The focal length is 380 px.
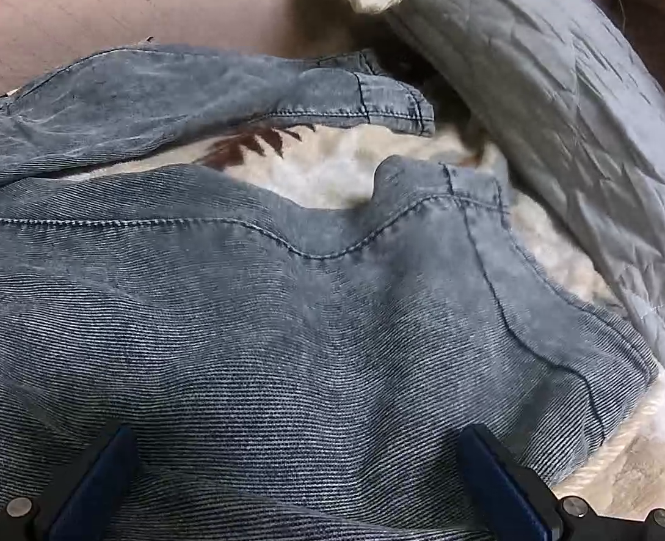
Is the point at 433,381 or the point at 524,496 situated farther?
the point at 433,381

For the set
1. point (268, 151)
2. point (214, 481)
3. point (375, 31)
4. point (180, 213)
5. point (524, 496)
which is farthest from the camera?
point (375, 31)

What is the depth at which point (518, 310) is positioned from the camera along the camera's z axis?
15.3cm

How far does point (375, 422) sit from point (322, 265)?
70 mm

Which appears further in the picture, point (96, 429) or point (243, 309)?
point (243, 309)

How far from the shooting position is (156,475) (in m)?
0.087

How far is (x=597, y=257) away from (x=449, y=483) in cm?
20.0

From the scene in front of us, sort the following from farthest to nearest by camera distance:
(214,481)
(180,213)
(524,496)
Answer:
(180,213) → (214,481) → (524,496)

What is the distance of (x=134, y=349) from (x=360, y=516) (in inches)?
3.57

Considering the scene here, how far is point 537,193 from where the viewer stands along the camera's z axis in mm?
255

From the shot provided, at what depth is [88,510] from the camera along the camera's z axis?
0.058 meters

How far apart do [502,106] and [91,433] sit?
1.055 feet

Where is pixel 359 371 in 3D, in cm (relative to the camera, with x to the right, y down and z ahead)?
(1.0, 3.4, 12.5)

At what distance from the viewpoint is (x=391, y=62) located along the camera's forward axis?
1.175 ft

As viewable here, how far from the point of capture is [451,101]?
0.325m

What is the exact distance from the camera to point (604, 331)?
0.145 metres

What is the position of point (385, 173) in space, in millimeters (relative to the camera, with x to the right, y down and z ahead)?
(25, -46, 174)

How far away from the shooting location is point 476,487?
0.087 meters

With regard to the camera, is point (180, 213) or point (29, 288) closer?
point (29, 288)

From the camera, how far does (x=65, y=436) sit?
0.278 feet

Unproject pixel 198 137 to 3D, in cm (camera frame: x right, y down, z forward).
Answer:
(-8.4, -8.8, 22.2)

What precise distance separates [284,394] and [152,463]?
47 mm

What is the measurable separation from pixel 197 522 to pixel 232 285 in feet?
0.276
